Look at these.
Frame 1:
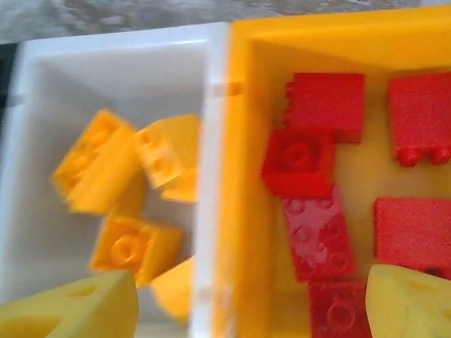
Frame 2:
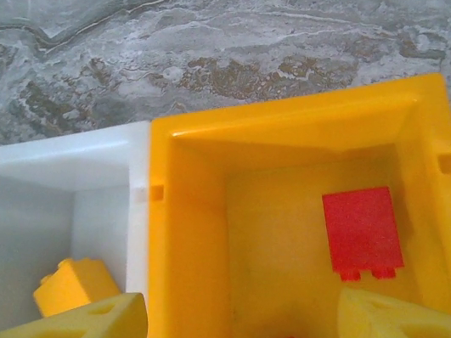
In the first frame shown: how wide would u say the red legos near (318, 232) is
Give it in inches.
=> approx. 1.2 in
